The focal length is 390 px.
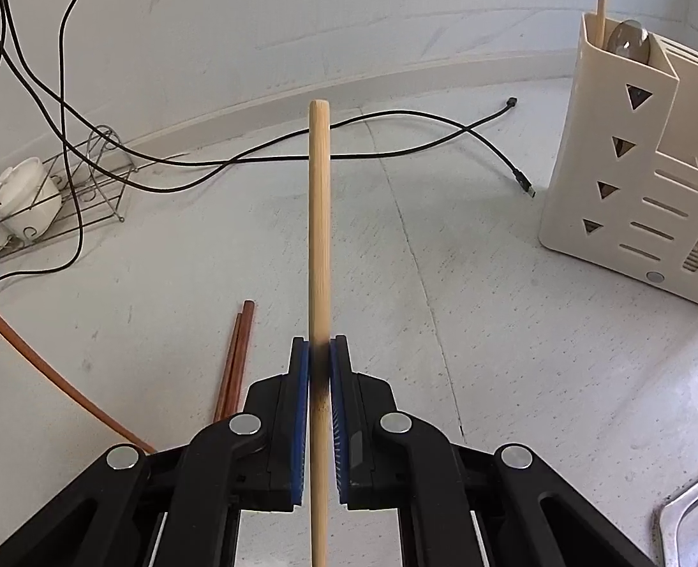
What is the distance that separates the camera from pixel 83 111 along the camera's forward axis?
364mm

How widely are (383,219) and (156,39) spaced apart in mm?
308

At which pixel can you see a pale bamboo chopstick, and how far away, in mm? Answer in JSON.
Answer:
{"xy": [319, 208], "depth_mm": 126}

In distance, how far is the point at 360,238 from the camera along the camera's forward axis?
0.323 metres

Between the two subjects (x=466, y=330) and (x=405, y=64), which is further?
(x=405, y=64)

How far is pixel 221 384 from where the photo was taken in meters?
0.268

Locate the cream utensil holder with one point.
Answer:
[656,183]

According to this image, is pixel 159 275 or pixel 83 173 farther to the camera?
pixel 83 173

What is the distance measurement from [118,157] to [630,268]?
56.6 cm

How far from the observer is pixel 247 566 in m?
0.194

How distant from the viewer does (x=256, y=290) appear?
1.018 feet

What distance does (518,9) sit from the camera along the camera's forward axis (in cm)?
35.0

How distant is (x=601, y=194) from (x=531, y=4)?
30.4 centimetres

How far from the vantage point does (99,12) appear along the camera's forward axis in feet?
0.896

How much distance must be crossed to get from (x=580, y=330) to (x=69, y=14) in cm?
55.4

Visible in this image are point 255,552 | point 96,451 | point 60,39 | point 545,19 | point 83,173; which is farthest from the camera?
point 83,173

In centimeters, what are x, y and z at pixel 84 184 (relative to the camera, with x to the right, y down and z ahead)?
(-36.3, -13.2, 43.9)

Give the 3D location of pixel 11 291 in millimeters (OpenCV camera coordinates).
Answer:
(-427, 20, 363)

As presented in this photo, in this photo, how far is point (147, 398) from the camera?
268 mm
